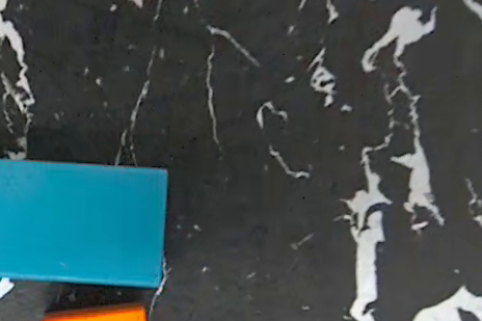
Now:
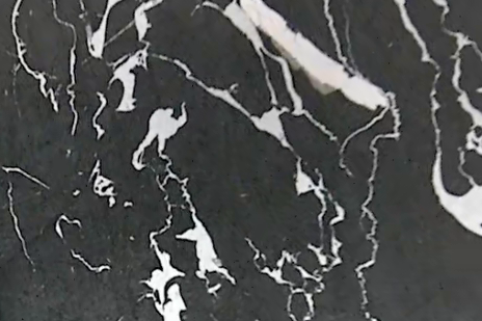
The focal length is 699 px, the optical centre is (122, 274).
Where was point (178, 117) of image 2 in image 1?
[425, 23]
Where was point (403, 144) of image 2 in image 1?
out of view
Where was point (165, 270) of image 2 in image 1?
[371, 193]
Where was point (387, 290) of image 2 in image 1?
out of view
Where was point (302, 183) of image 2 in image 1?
out of view
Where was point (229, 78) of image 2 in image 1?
out of view
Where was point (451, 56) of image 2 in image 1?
out of view
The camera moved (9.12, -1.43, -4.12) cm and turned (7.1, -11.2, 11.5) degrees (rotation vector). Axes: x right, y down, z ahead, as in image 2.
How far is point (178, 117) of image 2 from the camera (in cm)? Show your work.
In image 1: (425, 23)
Lens distortion: small, but non-square pixels can throw off triangulation
Depth ≈ 22.5 cm
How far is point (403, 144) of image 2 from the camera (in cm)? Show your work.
In image 1: out of view, so can't triangulate
Depth ≈ 21.3 cm
